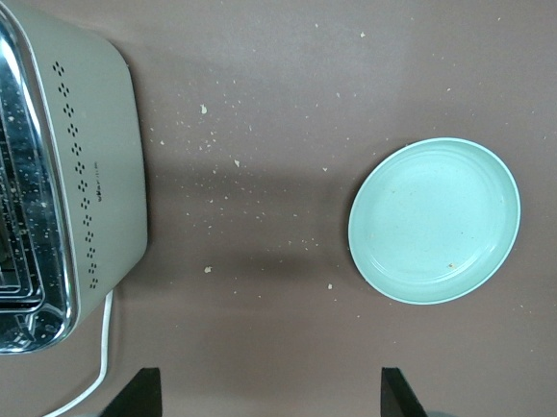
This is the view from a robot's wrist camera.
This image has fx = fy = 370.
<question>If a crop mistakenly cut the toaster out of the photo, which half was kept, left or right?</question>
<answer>right</answer>
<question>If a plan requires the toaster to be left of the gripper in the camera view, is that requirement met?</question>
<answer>yes</answer>
